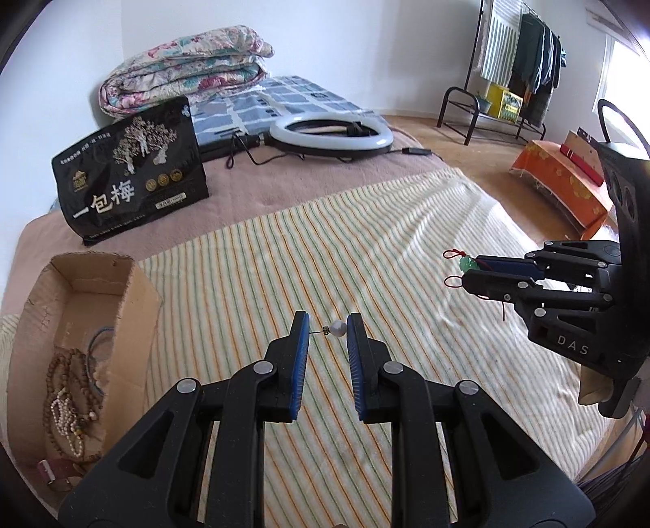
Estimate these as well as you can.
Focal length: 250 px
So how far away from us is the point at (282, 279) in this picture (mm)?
238 millimeters or so.

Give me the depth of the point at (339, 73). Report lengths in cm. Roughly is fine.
Close to 132 centimeters.

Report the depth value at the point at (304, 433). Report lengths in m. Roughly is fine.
Looks like 0.15 meters.

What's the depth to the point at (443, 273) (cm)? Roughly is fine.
Approximately 25 centimeters.

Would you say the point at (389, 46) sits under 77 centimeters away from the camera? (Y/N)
N.

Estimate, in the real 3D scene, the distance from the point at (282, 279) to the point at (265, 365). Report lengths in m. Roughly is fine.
Best guess: 0.16 meters.

